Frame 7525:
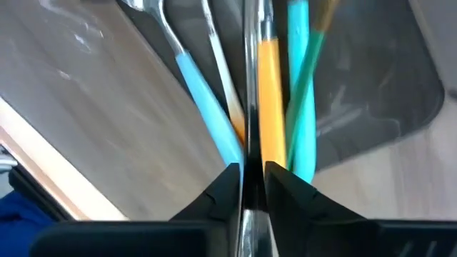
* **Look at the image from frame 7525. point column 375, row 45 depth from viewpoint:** 4.6 in.
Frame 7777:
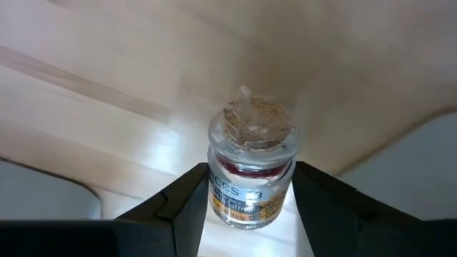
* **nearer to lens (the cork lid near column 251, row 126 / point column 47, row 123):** The cork lid near column 251, row 126.
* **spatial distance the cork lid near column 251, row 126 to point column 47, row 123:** 4.5 in.
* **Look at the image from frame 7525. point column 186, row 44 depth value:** 5.2 in.
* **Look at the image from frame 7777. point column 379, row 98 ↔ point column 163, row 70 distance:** 3.6 in.
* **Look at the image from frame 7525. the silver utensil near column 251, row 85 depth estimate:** 4.7 in.
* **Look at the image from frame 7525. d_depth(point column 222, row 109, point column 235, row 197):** 2.5 in.
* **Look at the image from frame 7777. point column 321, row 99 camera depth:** 3.9 in.
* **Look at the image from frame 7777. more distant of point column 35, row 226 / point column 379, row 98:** Point column 379, row 98.
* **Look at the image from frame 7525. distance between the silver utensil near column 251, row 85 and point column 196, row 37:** 1.7 in.
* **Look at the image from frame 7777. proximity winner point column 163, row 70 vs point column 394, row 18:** Point column 394, row 18.
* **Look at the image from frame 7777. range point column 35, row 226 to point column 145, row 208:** 1.2 in.
